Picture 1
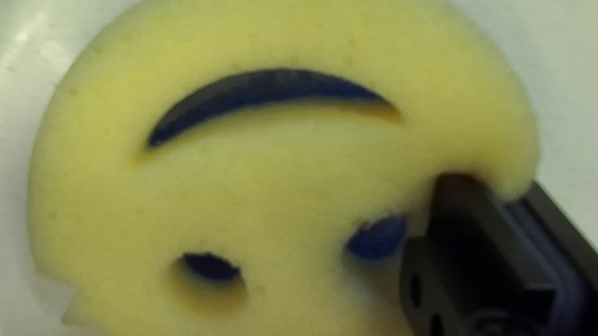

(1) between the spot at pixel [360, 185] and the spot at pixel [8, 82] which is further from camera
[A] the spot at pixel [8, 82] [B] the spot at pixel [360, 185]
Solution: [A]
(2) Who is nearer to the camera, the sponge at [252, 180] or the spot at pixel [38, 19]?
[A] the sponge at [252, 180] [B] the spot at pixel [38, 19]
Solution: [A]
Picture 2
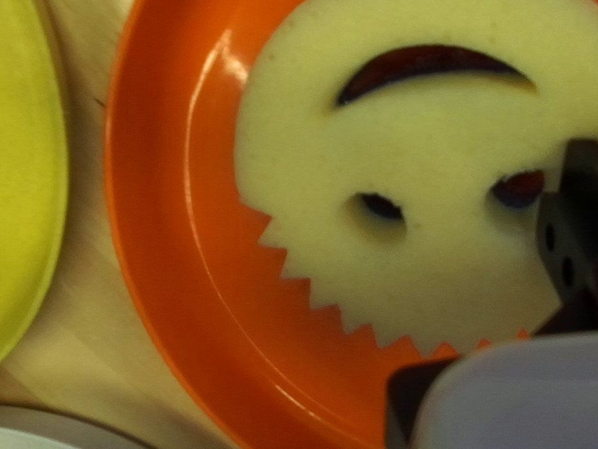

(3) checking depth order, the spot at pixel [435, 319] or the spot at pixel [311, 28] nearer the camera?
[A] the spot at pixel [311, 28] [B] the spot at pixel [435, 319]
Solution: [A]
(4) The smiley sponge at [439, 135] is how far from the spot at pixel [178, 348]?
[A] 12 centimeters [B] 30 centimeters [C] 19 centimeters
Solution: [A]
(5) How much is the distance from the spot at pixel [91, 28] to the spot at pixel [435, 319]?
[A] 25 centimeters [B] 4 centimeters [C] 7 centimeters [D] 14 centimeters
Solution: [D]
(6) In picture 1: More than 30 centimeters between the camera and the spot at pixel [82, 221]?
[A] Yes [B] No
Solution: [B]
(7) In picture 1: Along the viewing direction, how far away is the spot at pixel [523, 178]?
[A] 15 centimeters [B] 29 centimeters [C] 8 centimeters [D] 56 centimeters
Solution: [A]
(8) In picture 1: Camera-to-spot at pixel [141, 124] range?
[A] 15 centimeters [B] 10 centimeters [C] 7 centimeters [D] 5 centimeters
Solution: [A]
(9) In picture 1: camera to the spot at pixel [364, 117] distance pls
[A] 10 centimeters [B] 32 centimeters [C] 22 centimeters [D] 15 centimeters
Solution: [D]
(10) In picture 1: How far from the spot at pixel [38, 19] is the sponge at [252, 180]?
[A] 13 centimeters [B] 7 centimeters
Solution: [B]
